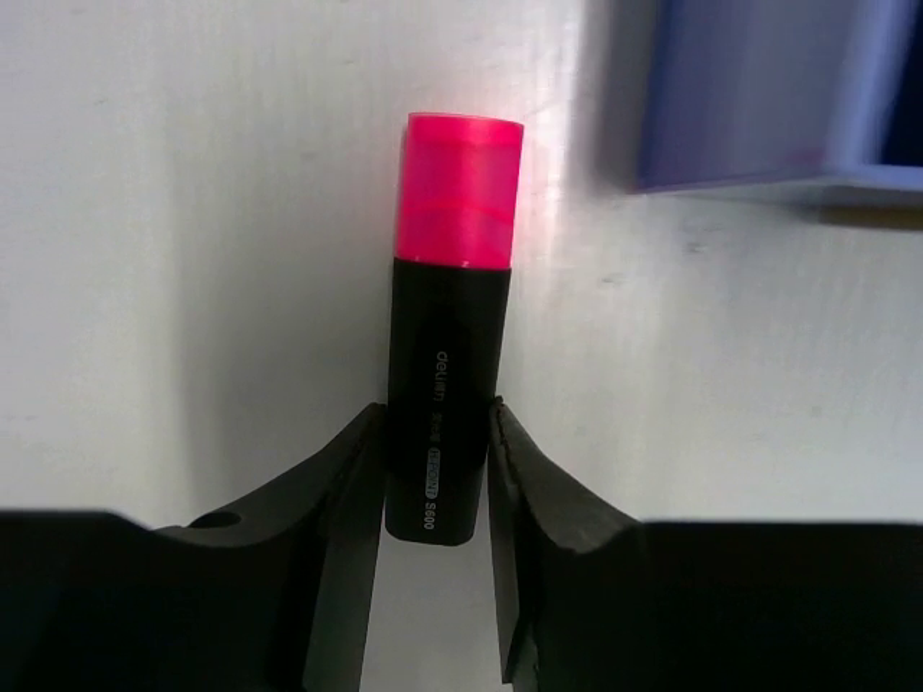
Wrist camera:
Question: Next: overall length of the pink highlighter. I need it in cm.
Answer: It measures roughly 10.1 cm.

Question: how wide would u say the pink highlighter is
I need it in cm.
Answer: I'd say 2.5 cm.

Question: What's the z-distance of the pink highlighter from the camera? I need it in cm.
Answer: About 11.9 cm from the camera.

